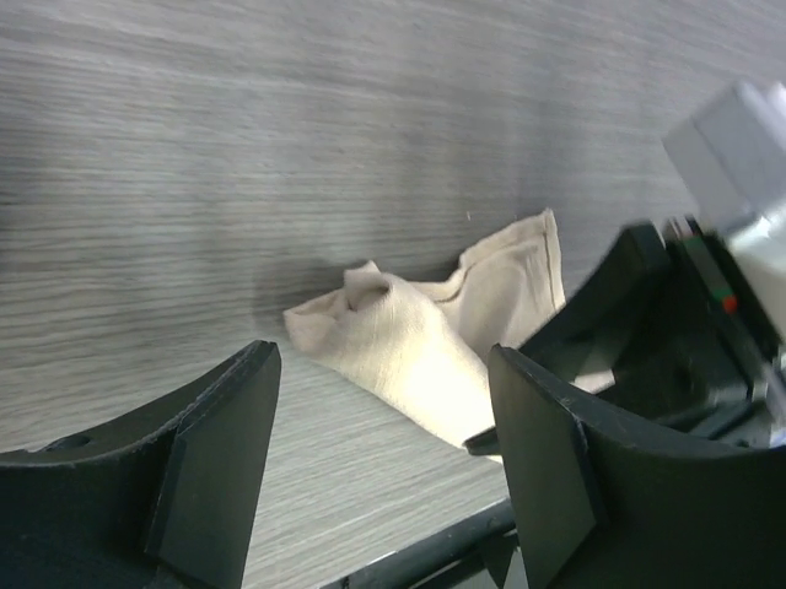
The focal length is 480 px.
Query: How far in front of the end effector tip, along its axis, is the cloth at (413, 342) in centimetres? No need to be exact.
Result: approximately 3 cm
Query: The cloth, left or right of the fingertips, and how much in centimetres? No need to be exact.
Result: 1 cm to the right
